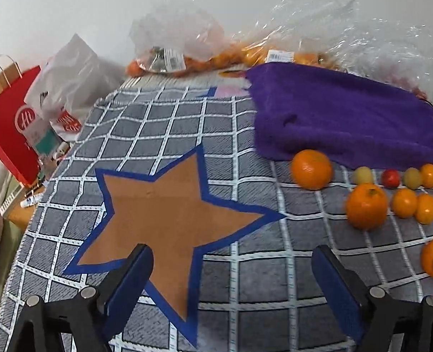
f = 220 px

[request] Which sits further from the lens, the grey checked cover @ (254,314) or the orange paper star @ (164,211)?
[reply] the orange paper star
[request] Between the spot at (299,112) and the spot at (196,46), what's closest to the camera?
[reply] the spot at (299,112)
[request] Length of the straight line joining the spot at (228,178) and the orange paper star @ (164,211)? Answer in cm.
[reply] around 7.0 centimetres
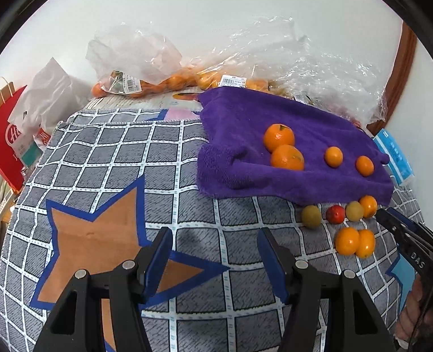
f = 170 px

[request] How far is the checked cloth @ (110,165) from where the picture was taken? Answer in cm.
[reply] around 18.3 centimetres
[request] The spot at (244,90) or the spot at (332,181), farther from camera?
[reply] the spot at (244,90)
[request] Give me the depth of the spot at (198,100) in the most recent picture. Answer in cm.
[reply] around 30.5 centimetres
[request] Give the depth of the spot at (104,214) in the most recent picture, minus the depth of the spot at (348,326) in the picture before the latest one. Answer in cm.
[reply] 8.1 centimetres
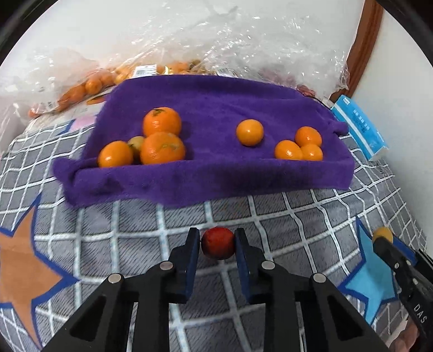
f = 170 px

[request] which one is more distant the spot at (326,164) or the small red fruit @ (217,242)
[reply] the spot at (326,164)
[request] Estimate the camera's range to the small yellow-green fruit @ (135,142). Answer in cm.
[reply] around 15.5 centimetres
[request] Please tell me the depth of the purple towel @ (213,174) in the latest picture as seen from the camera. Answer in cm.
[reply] around 13.8 centimetres
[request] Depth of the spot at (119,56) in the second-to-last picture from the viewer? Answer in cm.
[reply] around 19.6 centimetres
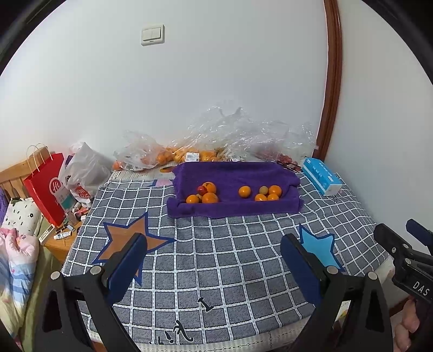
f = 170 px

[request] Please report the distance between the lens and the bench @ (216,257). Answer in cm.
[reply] around 32.0 centimetres
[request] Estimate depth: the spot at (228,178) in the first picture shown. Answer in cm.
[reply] around 21.6 centimetres
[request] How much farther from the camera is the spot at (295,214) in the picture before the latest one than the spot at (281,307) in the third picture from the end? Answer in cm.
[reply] 5.8 centimetres
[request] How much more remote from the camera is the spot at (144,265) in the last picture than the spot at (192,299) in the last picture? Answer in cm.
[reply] around 4.2 centimetres
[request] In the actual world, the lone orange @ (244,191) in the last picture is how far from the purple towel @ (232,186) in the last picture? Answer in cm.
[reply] around 6.1 centimetres
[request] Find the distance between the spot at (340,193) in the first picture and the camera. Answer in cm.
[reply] around 19.7 centimetres
